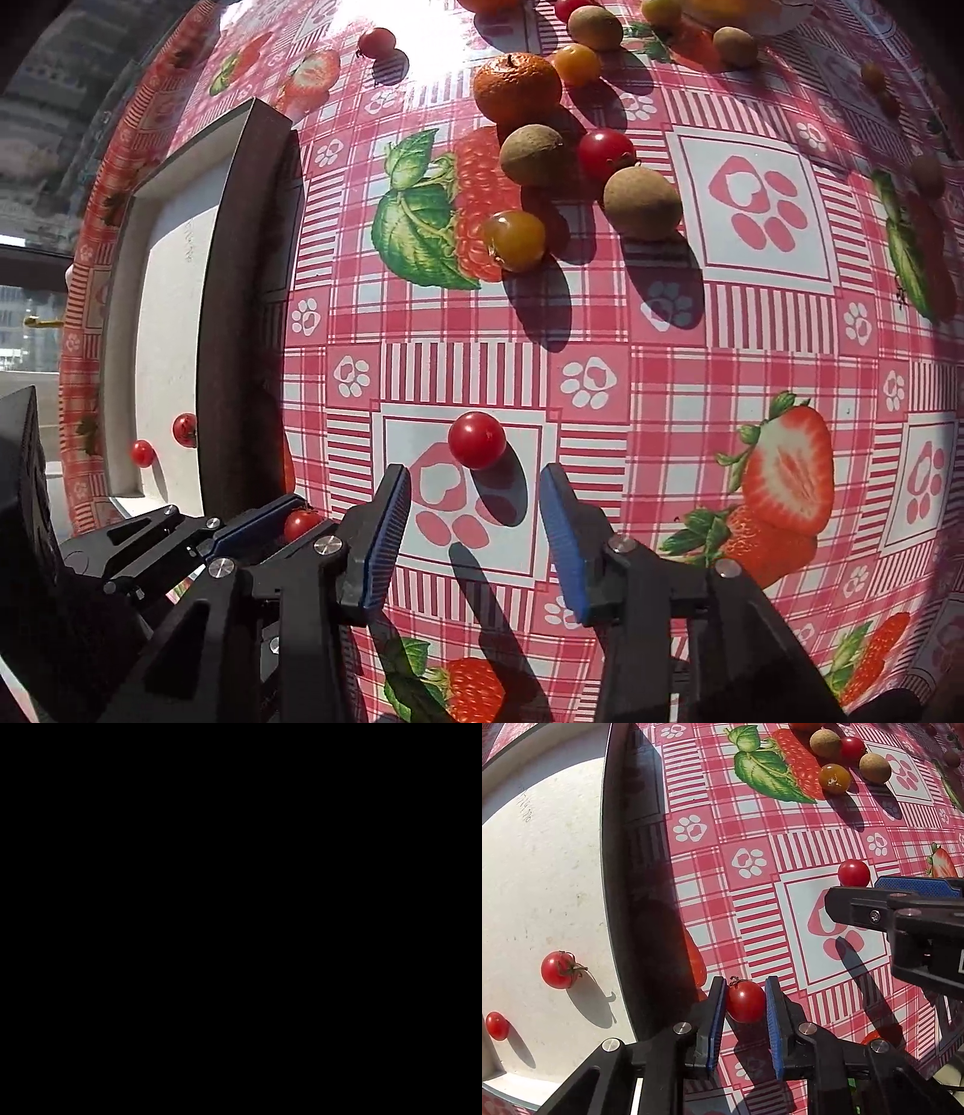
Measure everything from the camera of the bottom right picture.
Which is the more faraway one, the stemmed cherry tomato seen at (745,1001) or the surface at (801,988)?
The surface at (801,988) is deeper.
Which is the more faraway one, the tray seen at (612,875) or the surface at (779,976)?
The surface at (779,976) is deeper.
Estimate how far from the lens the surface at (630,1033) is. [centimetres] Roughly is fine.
About 12 cm.
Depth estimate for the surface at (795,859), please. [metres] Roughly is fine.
Estimated at 0.13 m.
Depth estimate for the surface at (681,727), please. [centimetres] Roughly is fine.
Maybe 14 cm.
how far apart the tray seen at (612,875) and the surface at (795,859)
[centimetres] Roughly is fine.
Around 10 cm.
